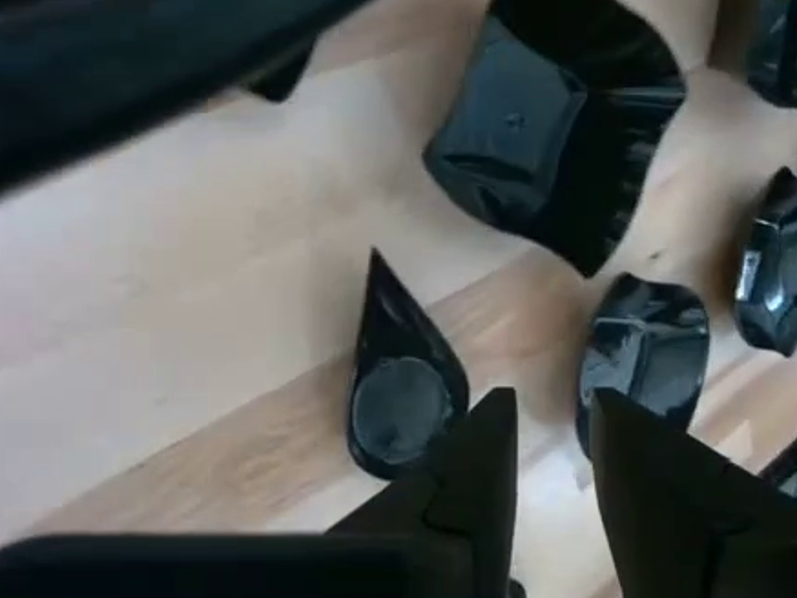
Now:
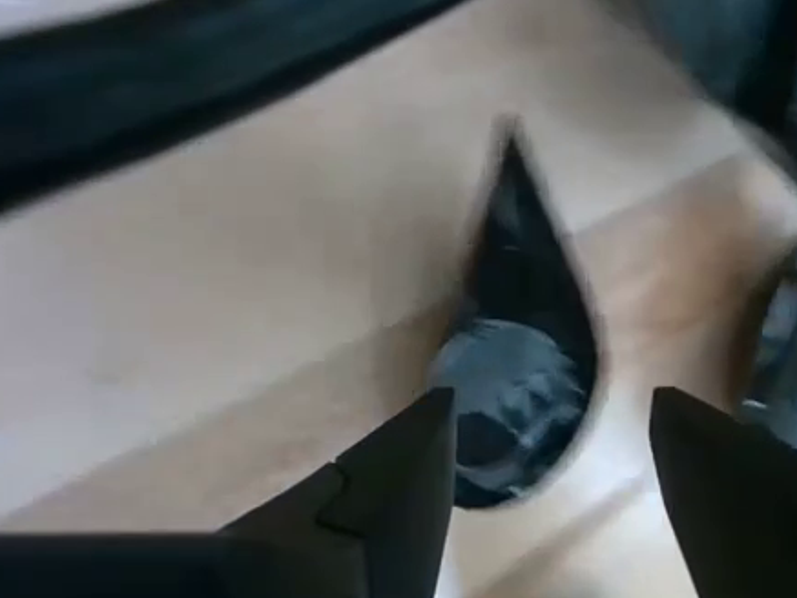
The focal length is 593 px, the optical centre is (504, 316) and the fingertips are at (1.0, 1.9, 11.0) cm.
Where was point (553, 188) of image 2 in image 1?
[417, 279]
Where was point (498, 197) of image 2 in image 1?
[378, 288]
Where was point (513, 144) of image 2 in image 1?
[378, 263]
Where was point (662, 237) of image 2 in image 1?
[509, 294]
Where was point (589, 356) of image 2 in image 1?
[455, 376]
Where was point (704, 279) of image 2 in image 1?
[546, 319]
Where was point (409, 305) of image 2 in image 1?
[330, 353]
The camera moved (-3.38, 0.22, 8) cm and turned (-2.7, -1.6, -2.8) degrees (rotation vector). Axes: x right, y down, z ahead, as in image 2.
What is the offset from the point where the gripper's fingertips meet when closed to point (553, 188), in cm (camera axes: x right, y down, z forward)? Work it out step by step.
Same point in image 1: (417, 279)
Lens distortion: small
Corrected for the turn = (417, 279) rotated by (2.7, 1.6, 2.8) degrees = (436, 247)
Disparity in x = 436 − 553 = -117 px
Pixels from centre = 436 − 504 = -68 px
Depth = (focal length × move right − pixels from centre × move ahead) / disparity = (593 × (-3.38) − (-68) × 8) / (-117) = (-2004.34 − (-544)) / (-117) = -1460.34 / (-117) = 12.5 cm
Right of the camera = (x − centre x) × depth / focal length = (553 − 504) × 12.5 / 593 = 1.0 cm
Down from the camera = (y − centre y) × depth / focal length = (188 − 316) × 12.5 / 593 = -2.7 cm
Offset = (right, down, depth) − fingertips = (1.0, -2.7, 12.5) − (1.0, 1.9, 11.0) = (0.0, -4.6, 1.5) cm
If I closed now, would that point be between the fingertips? no
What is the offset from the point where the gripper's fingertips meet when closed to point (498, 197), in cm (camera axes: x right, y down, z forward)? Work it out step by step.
Same point in image 1: (378, 288)
Lens distortion: small
Corrected for the turn = (378, 288) rotated by (2.7, 1.6, 2.8) degrees = (397, 254)
Disparity in x = 397 − 498 = -101 px
Pixels from centre = 397 − 504 = -107 px
Depth = (focal length × move right − pixels from centre × move ahead) / disparity = (593 × (-3.38) − (-107) × 8) / (-101) = (-2004.34 − (-856)) / (-101) = -1148.34 / (-101) = 11.4 cm
Right of the camera = (x − centre x) × depth / focal length = (498 − 504) × 11.4 / 593 = -0.1 cm
Down from the camera = (y − centre y) × depth / focal length = (197 − 316) × 11.4 / 593 = -2.3 cm
Offset = (right, down, depth) − fingertips = (-0.1, -2.3, 11.4) − (1.0, 1.9, 11.0) = (-1.1, -4.2, 0.4) cm
If I closed now, would that point be between the fingertips? no
